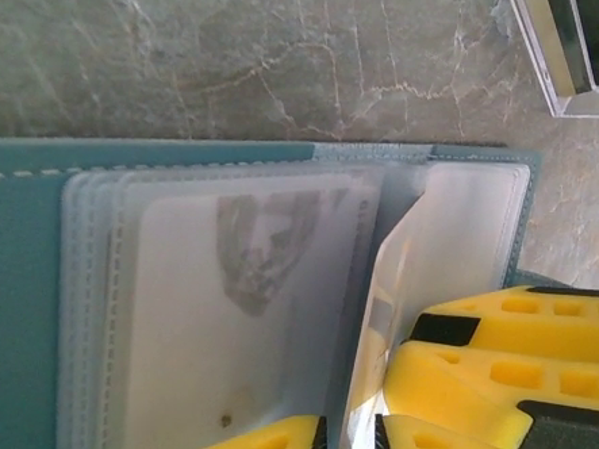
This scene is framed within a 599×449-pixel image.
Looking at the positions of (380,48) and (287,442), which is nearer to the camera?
(287,442)

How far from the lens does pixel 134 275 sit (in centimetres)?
8.2

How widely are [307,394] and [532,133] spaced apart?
4.51 inches

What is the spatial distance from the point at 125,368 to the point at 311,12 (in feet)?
0.221

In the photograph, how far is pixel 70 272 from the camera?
0.249 ft

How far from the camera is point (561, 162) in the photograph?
198 millimetres

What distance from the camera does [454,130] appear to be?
0.138 meters

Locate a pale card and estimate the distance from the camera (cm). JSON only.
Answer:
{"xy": [244, 309], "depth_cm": 9.9}

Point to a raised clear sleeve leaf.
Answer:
(391, 268)

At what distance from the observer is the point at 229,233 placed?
0.092 m

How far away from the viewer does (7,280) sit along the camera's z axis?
0.235ft

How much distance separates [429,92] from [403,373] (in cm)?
6.6

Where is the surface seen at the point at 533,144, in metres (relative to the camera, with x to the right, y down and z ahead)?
(0.079, -0.027, 0.175)

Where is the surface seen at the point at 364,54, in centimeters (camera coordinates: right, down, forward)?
(1.3, -3.4, 10.7)

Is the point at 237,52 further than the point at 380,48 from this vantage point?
No

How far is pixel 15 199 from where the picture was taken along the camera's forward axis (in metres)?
0.069

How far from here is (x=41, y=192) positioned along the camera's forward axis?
0.234ft

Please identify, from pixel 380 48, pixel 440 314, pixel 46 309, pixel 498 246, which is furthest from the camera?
pixel 498 246

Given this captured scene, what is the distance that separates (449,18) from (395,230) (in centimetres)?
5.1
